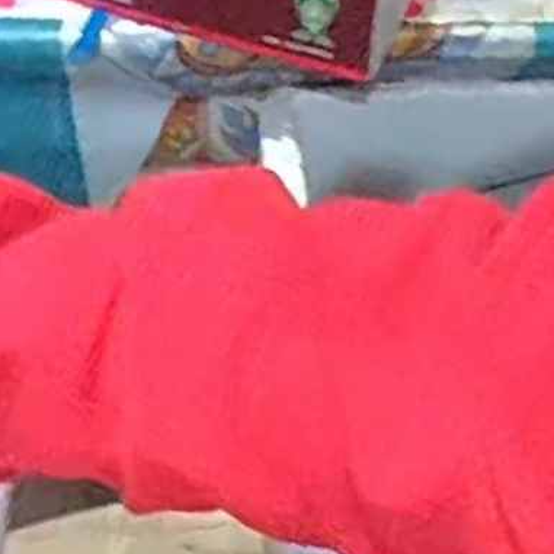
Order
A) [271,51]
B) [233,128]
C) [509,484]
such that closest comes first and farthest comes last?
[509,484] < [271,51] < [233,128]

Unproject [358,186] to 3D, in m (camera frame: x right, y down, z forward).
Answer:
(0.062, -0.069, 0.867)

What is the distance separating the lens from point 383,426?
0.369 meters

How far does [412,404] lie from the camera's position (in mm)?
362

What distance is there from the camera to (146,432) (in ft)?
1.302

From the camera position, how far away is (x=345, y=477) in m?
0.381

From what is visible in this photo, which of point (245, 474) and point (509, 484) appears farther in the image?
point (245, 474)

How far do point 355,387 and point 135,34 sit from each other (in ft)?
1.422

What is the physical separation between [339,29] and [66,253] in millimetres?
341

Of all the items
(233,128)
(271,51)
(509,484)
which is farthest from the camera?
(233,128)

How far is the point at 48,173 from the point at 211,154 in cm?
12.2

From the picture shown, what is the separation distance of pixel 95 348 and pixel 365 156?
0.486 m

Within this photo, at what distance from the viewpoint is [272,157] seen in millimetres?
785

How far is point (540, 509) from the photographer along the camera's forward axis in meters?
0.345

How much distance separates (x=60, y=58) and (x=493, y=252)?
1.481 feet

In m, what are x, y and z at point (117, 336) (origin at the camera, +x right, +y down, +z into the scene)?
(-0.055, 0.020, 0.395)

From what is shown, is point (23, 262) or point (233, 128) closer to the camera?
point (23, 262)

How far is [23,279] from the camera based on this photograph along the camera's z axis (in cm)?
39.7

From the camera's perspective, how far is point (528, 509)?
348 mm

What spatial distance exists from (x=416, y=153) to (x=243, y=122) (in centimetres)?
13.3

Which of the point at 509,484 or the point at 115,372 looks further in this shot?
the point at 115,372

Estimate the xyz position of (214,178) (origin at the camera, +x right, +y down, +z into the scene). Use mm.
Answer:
(-22, -35, 399)

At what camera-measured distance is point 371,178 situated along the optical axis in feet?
2.830
